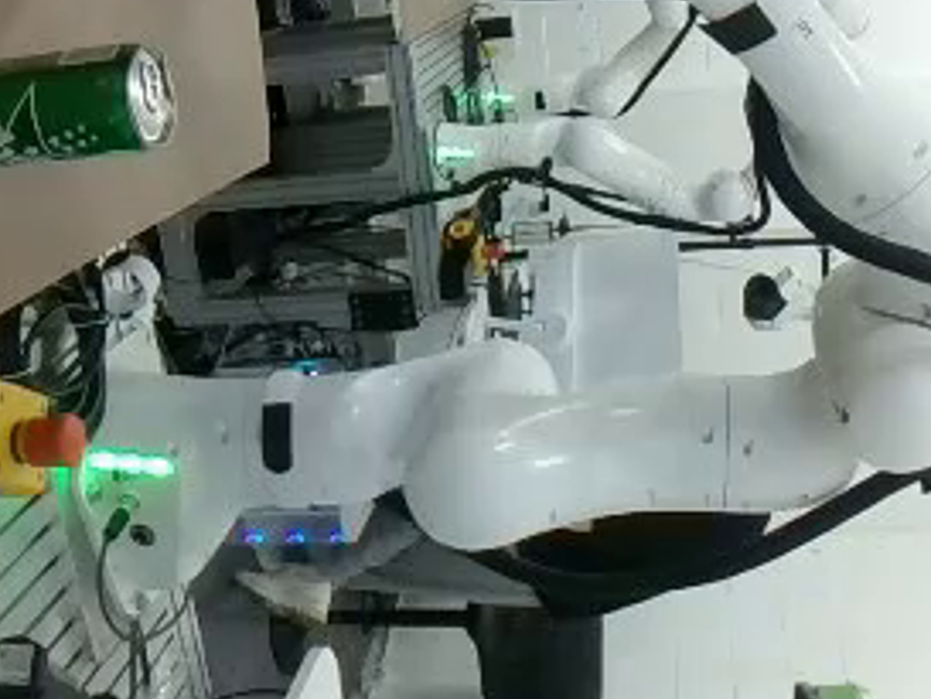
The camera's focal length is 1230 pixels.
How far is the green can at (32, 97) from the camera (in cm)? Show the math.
True size: about 4.7 cm
Edge pixels: (28, 59), (40, 158)
Size in the image = sqrt((40 - 28)^2 + (158 - 59)^2) = 100 px
Depth = focal length * true size / size in the image = 1230 * 4.7 / 100 = 57.8 cm
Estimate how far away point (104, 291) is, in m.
1.029
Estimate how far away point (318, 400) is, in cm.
100.6
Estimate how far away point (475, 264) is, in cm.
296.8
